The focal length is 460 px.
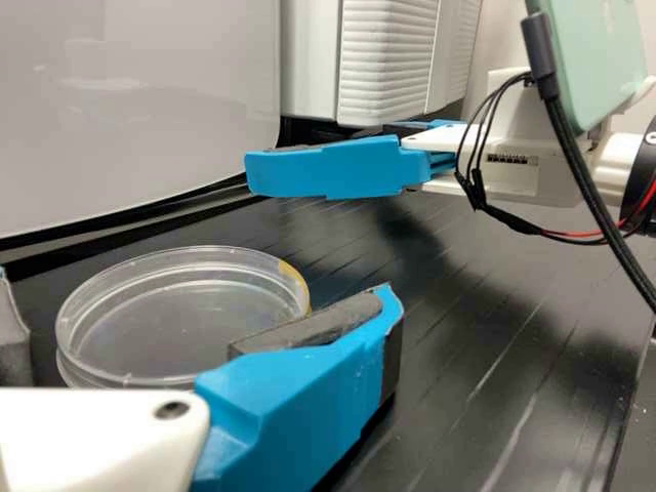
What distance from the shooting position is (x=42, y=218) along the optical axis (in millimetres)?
254

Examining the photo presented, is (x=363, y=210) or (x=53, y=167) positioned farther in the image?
(x=363, y=210)

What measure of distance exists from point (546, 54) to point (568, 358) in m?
0.12

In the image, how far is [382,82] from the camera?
1.270 feet

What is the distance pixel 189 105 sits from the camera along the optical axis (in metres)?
0.31

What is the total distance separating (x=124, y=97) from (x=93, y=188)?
0.06 meters

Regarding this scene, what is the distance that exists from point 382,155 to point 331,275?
0.07 m

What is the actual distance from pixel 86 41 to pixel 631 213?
0.28 m

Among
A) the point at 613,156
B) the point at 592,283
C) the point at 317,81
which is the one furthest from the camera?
the point at 317,81

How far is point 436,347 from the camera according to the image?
184 millimetres

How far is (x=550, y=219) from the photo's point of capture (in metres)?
0.34

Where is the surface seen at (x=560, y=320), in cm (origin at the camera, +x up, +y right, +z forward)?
(-3.5, 10.5, 20.7)

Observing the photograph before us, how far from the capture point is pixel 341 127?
42.2 centimetres

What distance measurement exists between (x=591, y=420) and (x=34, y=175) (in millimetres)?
275

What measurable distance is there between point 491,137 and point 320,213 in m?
0.13

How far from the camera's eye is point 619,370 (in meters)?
0.18

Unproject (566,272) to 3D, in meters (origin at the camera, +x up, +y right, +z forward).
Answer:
(-0.016, 0.132, 0.253)

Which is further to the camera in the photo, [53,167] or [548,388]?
[53,167]

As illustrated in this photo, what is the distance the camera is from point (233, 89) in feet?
1.11

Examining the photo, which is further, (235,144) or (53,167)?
(235,144)

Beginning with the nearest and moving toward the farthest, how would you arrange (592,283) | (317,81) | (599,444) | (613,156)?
(599,444)
(613,156)
(592,283)
(317,81)

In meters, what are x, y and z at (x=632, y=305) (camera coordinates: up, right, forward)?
(-0.030, 0.148, 0.222)

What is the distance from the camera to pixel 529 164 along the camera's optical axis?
21.9cm
